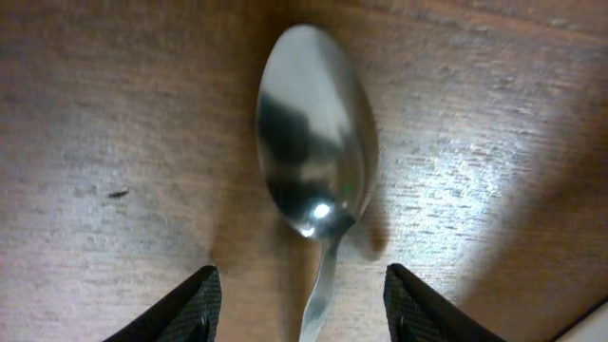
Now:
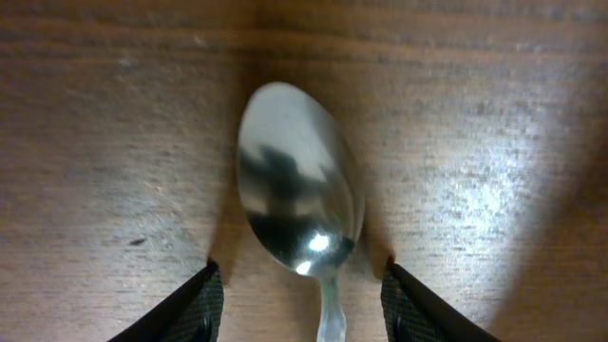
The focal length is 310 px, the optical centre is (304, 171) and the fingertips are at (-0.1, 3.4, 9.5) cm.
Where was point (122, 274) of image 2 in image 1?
[94, 230]
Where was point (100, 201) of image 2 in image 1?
[78, 143]
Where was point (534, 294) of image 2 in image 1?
[507, 277]
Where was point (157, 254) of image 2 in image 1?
[138, 210]
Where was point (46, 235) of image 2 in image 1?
[6, 178]
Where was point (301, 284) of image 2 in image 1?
[291, 253]
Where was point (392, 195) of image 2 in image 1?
[399, 166]
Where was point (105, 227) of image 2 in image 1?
[81, 175]
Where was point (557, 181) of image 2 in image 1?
[554, 168]
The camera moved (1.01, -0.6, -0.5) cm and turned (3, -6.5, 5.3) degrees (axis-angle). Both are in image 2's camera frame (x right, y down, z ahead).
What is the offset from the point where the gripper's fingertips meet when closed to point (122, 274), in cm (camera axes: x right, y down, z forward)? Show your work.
Same point in image 1: (94, 230)
Lens distortion: small
With the camera's turn undone = (94, 230) rotated by (-3, 6.5, -5.3) degrees = (146, 259)
Parallax in x = 146 − 122 = 24 px
Pixels from centre = 146 − 304 = -158 px
Depth = (focal length × move right − pixels from centre × move ahead) / parallax = (310 × 1.01 − (-158) × (-0.5)) / 24 = (313.1 − 79) / 24 = 234.1 / 24 = 9.8 cm
Right of the camera = (x − centre x) × depth / focal length = (122 − 304) × 9.8 / 310 = -5.8 cm
Down from the camera = (y − centre y) × depth / focal length = (274 − 171) × 9.8 / 310 = 3.3 cm
Offset = (right, down, depth) − fingertips = (-5.8, 3.3, 9.8) − (-0.1, 3.4, 9.5) = (-5.7, -0.1, 0.3) cm
Between the fingers? no
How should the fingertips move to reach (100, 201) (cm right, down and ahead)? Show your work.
Same point in image 1: (78, 143)
Lens distortion: small
With the camera's turn undone = (78, 143) rotated by (-3, 6.5, -5.3) degrees = (127, 179)
Parallax in x = 127 − 100 = 27 px
Pixels from centre = 127 − 304 = -177 px
Depth = (focal length × move right − pixels from centre × move ahead) / parallax = (310 × 1.01 − (-177) × (-0.5)) / 27 = (313.1 − 88.5) / 27 = 224.6 / 27 = 8.3 cm
Right of the camera = (x − centre x) × depth / focal length = (100 − 304) × 8.3 / 310 = -5.5 cm
Down from the camera = (y − centre y) × depth / focal length = (201 − 171) × 8.3 / 310 = 0.8 cm
Offset = (right, down, depth) − fingertips = (-5.5, 0.8, 8.3) − (-0.1, 3.4, 9.5) = (-5.4, -2.6, -1.2) cm
Between the fingers? no
